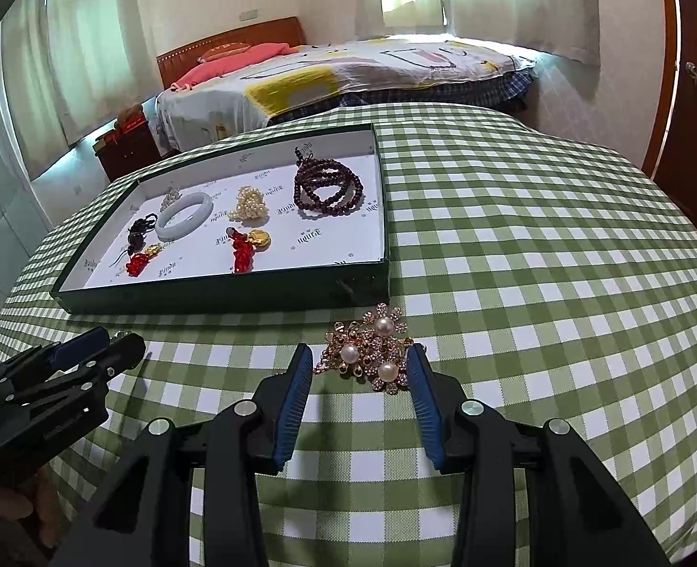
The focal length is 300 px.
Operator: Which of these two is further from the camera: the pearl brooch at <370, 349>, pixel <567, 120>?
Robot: Pixel <567, 120>.
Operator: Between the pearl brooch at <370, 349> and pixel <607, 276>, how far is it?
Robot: Roughly 18.1cm.
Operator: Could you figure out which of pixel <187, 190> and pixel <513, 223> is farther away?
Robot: Pixel <187, 190>.
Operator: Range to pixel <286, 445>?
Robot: Roughly 7.4cm.
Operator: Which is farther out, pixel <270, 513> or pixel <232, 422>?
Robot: Pixel <270, 513>.
